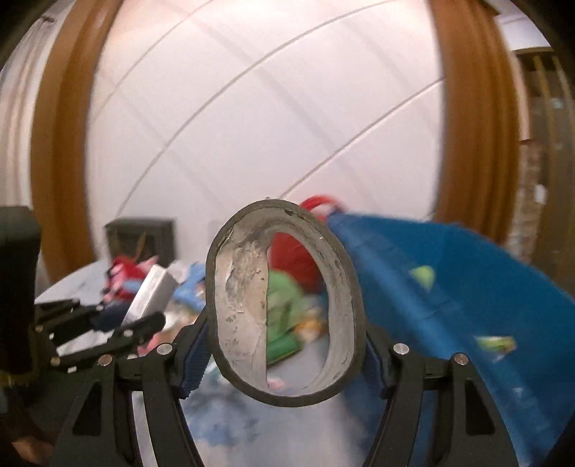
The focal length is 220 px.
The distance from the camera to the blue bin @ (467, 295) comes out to 39.8 cm.
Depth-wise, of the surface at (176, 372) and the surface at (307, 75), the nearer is the surface at (176, 372).
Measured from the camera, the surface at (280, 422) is 26.6 cm away.
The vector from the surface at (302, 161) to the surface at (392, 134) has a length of 33.2 cm.
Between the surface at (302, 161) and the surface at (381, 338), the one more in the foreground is the surface at (381, 338).
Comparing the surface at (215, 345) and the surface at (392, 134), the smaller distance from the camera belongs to the surface at (215, 345).
